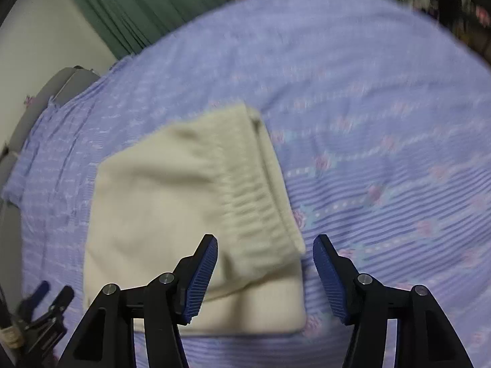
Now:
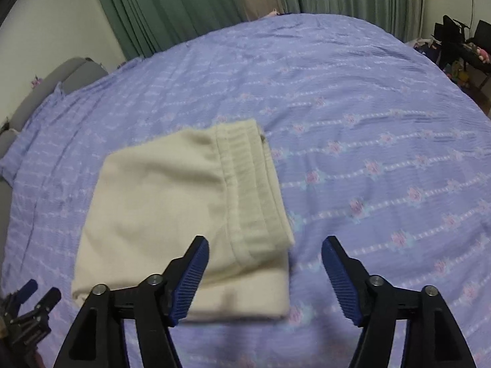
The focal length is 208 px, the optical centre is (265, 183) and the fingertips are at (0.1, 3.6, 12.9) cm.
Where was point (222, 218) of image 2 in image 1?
[217, 224]
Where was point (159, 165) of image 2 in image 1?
[151, 167]
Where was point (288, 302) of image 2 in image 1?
[303, 314]
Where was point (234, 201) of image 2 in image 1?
[228, 203]
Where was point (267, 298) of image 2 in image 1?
[280, 312]
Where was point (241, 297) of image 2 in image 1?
[251, 311]
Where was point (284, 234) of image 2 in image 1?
[287, 237]
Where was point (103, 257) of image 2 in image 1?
[105, 272]
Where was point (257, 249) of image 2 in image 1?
[258, 257]
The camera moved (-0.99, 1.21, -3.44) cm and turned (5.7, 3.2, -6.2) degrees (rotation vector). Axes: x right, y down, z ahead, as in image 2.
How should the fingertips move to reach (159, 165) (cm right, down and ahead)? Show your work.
In image 1: (151, 167)
Lens distortion: too large to triangulate
Depth ≈ 23.1 cm
Right of the camera ≈ -13.0 cm
Down from the camera ≈ -2.2 cm
From the fingertips = (right, down, depth) - fingertips = (-13.0, -2.2, 23.1) - (0.1, 3.6, 12.9) = (-13.1, -5.8, 10.2) cm
Is that point where the fingertips would close? no
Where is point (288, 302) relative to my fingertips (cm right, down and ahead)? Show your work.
In image 1: (303, 314)
Lens distortion: too large to triangulate
Depth ≈ 16.6 cm
Right of the camera ≈ 2.1 cm
Down from the camera ≈ 10.8 cm
From the fingertips = (right, down, depth) - fingertips = (2.1, 10.8, 16.6) - (0.1, 3.6, 12.9) = (2.0, 7.2, 3.7) cm
Is that point where the fingertips would close? no
